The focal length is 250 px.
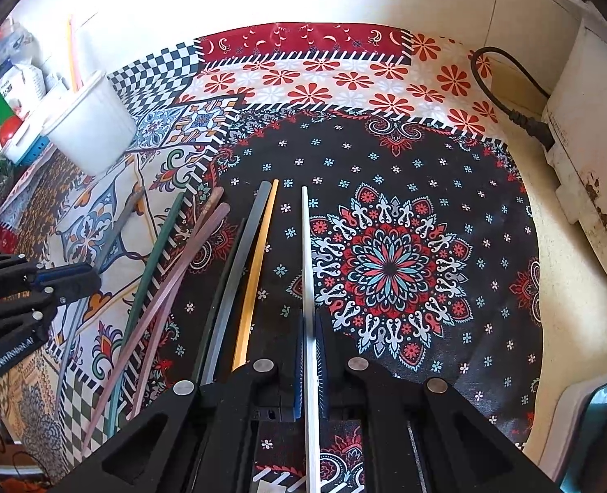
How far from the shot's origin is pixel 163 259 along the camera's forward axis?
0.15 meters

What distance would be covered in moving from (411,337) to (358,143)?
13.5 cm

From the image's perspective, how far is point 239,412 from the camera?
0.179ft

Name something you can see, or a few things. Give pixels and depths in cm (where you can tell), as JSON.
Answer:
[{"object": "patchwork cloth", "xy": [353, 80], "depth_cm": 20.8}, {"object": "black power cord", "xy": [521, 120]}, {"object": "white appliance", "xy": [591, 154]}, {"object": "white chopstick", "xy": [305, 248], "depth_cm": 13.9}]

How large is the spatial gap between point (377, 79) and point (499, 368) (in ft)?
0.87

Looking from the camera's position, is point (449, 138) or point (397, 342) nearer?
point (397, 342)

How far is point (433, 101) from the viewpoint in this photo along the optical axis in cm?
18.7

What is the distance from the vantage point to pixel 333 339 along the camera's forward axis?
0.295ft

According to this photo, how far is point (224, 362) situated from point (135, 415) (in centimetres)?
7.9

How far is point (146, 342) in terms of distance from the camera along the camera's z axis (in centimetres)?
12.8

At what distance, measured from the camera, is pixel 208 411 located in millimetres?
59

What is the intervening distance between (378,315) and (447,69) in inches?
10.32

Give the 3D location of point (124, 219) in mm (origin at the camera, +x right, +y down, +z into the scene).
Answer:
(-146, -23, 169)

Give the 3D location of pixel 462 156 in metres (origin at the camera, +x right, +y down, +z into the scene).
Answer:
(0.123, -0.070, 0.160)

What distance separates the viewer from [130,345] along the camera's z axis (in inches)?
4.75

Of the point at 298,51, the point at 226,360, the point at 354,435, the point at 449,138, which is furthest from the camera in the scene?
the point at 298,51

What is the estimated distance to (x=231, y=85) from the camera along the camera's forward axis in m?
0.23

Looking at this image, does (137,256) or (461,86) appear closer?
(137,256)
